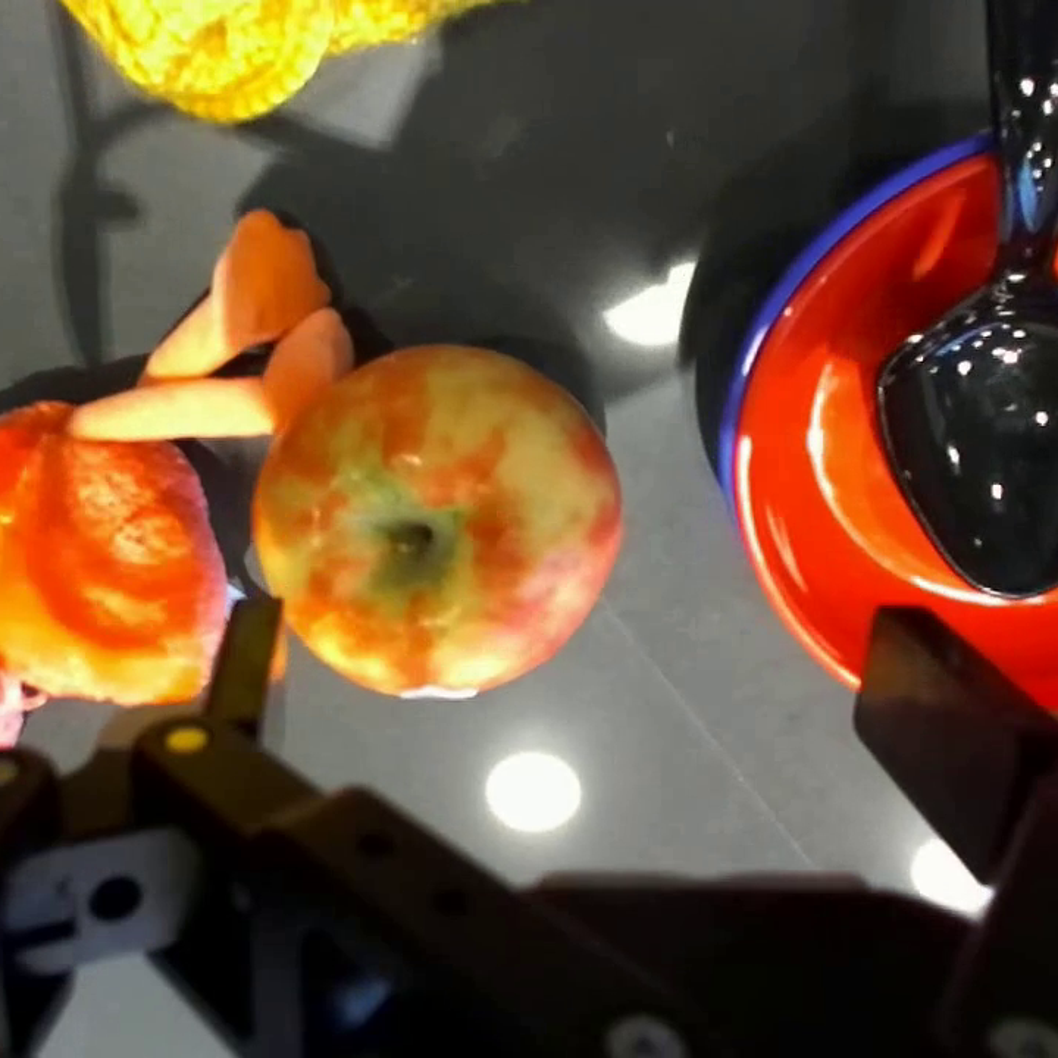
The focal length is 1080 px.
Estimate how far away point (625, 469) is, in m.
0.311
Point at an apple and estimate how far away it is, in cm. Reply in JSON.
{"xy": [441, 487], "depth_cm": 23.6}
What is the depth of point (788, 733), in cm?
34.0
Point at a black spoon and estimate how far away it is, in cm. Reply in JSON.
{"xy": [1008, 387], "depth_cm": 24.8}
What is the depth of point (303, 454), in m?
0.247
